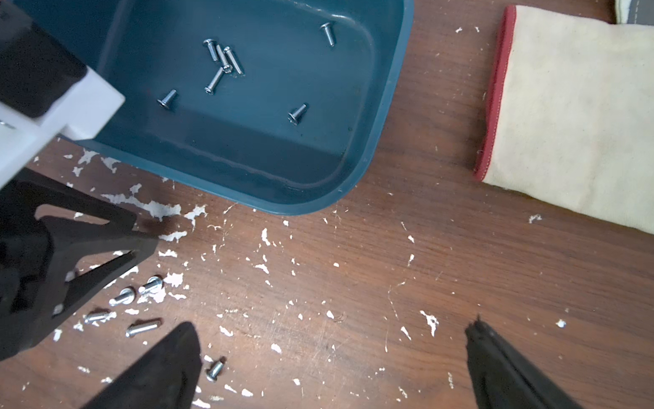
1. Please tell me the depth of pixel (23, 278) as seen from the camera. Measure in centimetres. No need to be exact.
14 centimetres
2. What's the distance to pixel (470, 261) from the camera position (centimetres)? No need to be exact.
22 centimetres
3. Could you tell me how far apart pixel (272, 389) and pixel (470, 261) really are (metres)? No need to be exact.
0.17 metres
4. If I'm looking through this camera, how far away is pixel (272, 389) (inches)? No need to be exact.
9 inches
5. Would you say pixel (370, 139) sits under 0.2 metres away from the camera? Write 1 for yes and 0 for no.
1
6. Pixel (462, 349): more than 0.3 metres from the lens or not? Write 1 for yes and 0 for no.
0
